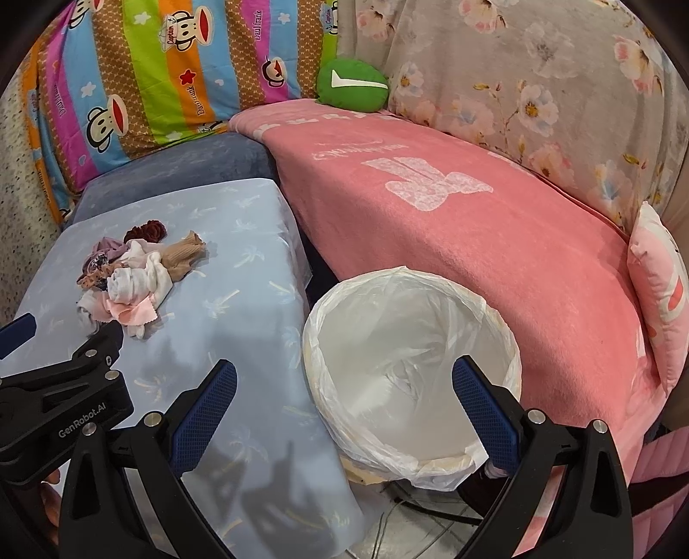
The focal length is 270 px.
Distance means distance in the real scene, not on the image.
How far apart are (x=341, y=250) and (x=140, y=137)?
36.85 inches

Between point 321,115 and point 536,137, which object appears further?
point 321,115

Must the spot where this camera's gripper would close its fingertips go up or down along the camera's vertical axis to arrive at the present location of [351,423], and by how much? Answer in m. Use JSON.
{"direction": "down", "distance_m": 0.075}

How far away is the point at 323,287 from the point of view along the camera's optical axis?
0.69 meters

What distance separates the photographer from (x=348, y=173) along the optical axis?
0.49 metres

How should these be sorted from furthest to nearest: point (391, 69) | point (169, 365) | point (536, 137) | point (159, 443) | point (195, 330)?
point (391, 69) > point (536, 137) > point (195, 330) > point (169, 365) > point (159, 443)

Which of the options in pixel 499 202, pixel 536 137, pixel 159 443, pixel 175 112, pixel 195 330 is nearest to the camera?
pixel 159 443

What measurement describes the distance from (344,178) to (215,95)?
818 millimetres

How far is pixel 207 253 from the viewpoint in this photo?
0.36m

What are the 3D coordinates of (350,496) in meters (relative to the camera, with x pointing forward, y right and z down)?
(0.179, 0.004, 0.177)

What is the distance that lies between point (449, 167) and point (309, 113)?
643mm

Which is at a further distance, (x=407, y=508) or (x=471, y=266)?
(x=407, y=508)

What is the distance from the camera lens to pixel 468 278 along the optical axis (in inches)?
13.37

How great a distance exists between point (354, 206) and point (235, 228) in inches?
8.54

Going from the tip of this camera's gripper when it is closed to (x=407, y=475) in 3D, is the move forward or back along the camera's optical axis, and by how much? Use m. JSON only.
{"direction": "forward", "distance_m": 0.045}

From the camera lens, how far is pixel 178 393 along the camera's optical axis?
0.720 ft

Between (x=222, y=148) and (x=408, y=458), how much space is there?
0.97 metres

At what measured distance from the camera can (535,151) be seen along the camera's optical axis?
2.088ft

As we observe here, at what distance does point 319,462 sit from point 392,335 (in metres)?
0.26

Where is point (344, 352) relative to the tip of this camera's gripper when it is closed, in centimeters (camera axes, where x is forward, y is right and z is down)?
(26.2, -0.3, 5.7)

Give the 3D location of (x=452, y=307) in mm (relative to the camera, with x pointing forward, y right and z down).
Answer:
(343, 145, 24)

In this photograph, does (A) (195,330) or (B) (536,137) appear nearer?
(A) (195,330)

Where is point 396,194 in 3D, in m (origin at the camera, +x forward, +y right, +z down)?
(0.439, 0.088, -0.167)

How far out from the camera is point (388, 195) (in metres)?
0.44

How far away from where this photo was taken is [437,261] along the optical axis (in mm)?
372

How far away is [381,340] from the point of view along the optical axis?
1.387 ft

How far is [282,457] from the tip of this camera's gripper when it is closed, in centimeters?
13.9
